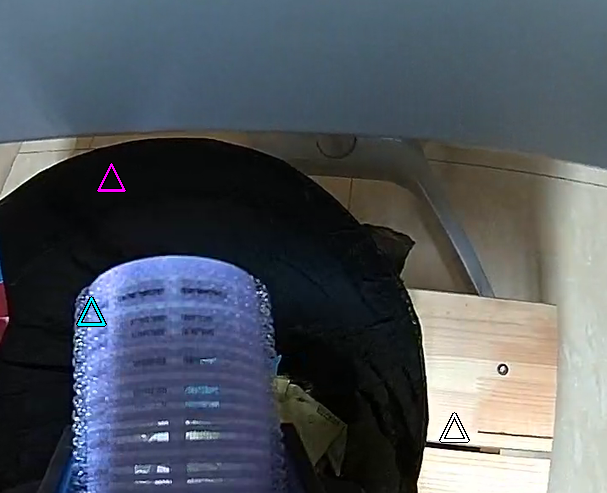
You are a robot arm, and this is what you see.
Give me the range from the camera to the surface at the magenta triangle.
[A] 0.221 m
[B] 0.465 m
A
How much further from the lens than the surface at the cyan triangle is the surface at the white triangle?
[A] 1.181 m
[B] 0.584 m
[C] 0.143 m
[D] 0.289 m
D
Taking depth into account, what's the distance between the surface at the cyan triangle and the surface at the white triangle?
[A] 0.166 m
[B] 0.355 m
B
